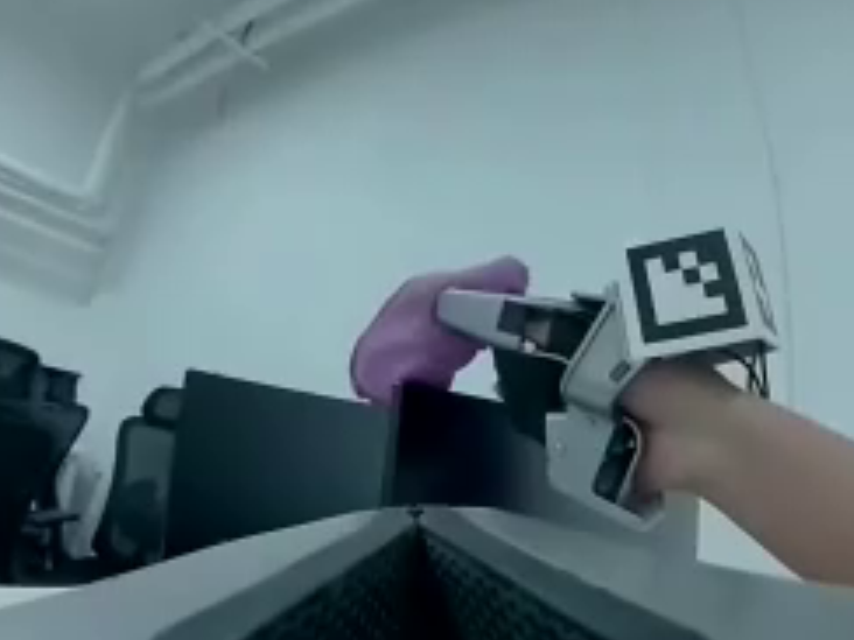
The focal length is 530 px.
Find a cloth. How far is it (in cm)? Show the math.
Location: (411, 351)
Edge pixels: (394, 294), (475, 355)
Apparent span = sqrt((475 - 394)^2 + (355 - 294)^2) = 101 px
Actual span ≈ 7.1 cm
Distance = focal length * actual span / apparent span = 530 * 7.1 / 101 = 37.3 cm
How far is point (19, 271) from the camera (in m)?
2.788
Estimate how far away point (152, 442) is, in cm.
193.8
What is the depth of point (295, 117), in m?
2.552
